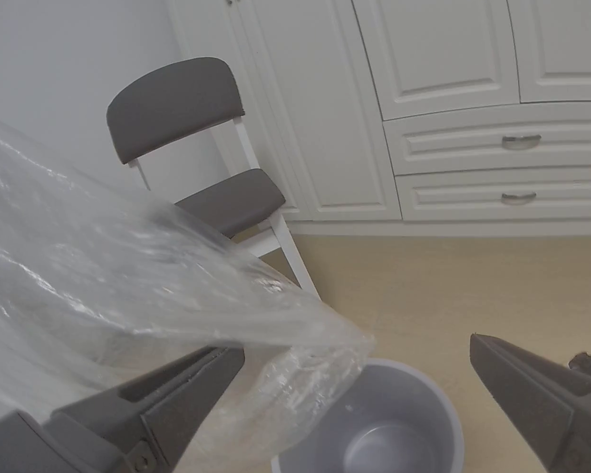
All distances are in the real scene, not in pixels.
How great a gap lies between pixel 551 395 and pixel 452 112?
2.345 feet

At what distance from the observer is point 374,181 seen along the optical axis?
2.638 ft

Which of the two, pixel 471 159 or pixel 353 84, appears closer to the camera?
pixel 471 159

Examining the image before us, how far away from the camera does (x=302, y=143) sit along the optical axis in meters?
0.875

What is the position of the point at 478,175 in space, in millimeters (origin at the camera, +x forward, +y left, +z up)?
(584, -535, 179)

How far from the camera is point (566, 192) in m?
0.433

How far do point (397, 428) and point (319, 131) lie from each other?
0.854 m

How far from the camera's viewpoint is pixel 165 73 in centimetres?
58.0

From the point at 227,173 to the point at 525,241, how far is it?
143.6 centimetres

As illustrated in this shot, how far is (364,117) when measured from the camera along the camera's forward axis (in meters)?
0.687

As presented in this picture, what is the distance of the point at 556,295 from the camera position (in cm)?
40.2

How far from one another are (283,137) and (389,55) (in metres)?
0.484

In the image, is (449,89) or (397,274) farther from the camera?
(397,274)

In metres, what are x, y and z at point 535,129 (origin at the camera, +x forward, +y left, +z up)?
(0.410, -0.610, 0.279)

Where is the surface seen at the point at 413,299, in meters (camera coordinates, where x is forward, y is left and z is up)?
(0.638, -0.329, -0.185)

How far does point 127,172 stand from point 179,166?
0.867ft

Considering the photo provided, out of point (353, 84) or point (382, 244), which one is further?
point (382, 244)

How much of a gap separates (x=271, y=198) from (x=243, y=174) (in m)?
0.302

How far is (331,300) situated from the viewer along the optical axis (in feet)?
2.549

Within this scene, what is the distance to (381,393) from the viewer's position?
334mm

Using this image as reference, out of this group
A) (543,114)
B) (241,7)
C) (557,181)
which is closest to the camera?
(543,114)

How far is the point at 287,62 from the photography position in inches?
27.93

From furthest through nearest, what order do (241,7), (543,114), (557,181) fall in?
(241,7)
(557,181)
(543,114)
